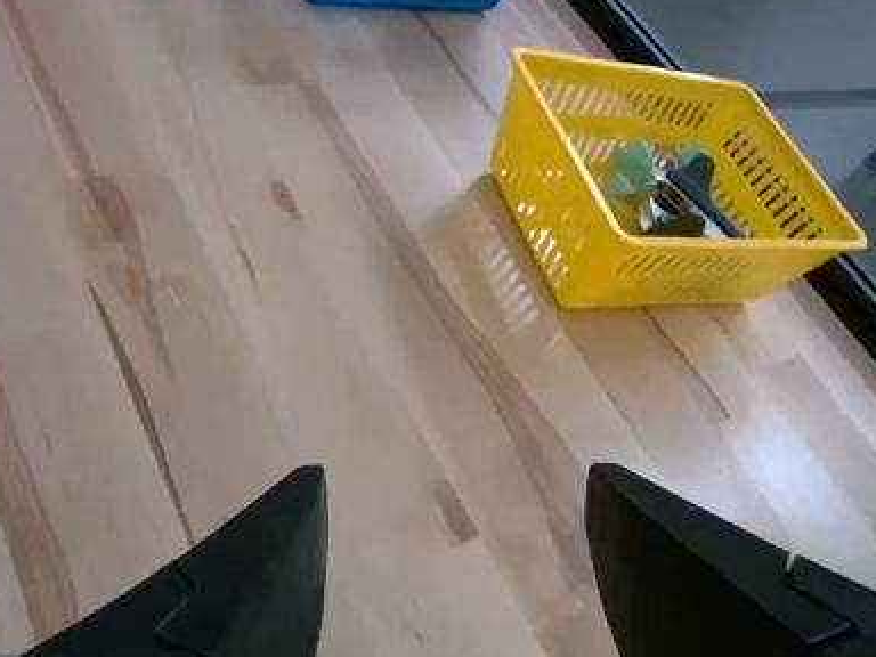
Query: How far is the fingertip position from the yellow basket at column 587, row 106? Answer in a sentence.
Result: The distance separating the yellow basket at column 587, row 106 from the fingertips is 29.7 centimeters.
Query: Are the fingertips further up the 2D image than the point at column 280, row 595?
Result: Yes.
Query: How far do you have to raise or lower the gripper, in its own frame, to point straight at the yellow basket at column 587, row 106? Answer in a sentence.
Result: For the arm to point straight at the yellow basket at column 587, row 106, its up/down shift in the tool frame is 5.4 centimeters up.
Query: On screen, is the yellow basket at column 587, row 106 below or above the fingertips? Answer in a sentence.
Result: In the image, the yellow basket at column 587, row 106 is above the fingertips.
